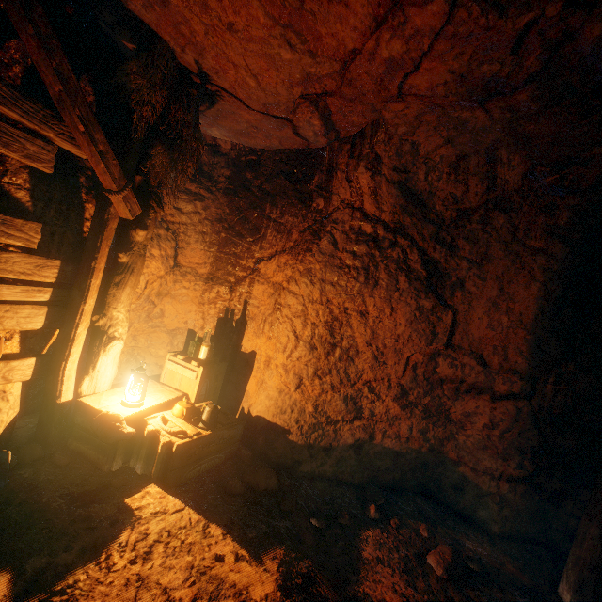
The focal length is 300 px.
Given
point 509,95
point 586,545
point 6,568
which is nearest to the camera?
point 6,568

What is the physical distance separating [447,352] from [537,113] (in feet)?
9.06

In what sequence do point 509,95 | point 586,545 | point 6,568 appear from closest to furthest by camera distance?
point 6,568 → point 509,95 → point 586,545

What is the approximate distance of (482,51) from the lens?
7.30 ft

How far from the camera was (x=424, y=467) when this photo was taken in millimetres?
4293

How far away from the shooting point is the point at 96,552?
2270 millimetres

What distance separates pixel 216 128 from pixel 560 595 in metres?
7.35

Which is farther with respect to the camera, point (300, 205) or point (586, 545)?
point (300, 205)

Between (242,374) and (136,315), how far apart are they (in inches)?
76.6

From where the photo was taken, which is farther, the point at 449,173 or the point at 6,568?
the point at 449,173

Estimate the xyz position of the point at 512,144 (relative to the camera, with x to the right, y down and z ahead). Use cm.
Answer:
(221, -164, 315)

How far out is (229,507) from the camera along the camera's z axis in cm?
302

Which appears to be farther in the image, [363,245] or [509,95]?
[363,245]

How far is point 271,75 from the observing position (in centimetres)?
312

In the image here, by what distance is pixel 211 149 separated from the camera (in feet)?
17.0

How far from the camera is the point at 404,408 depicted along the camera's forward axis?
4.27 m

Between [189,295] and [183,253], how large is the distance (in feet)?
2.37

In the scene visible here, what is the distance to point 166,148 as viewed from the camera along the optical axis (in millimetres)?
3562

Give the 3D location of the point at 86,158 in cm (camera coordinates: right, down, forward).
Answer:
(-217, -144, 303)

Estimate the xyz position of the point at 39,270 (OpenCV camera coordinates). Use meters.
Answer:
(-2.51, -0.29, 2.89)

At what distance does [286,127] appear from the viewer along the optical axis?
4.09 m

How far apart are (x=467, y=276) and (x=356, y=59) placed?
2745 millimetres

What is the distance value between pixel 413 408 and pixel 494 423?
3.24ft
